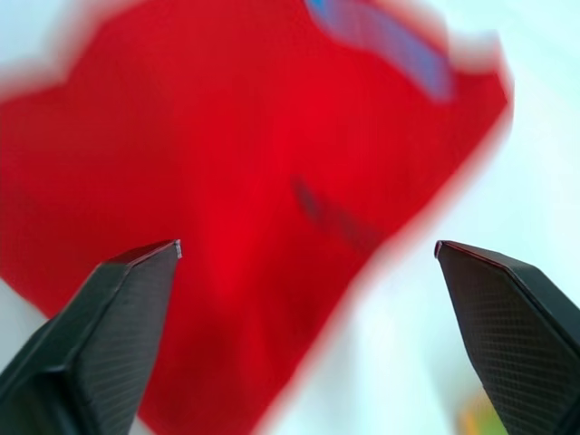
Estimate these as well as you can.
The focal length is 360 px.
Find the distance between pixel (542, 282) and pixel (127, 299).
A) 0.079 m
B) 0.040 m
A)
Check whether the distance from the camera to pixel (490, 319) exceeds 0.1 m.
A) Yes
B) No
B)
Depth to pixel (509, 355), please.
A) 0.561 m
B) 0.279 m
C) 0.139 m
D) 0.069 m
D)
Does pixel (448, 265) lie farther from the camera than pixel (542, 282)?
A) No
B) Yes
B)
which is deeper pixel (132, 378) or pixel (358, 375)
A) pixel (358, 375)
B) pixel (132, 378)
A)
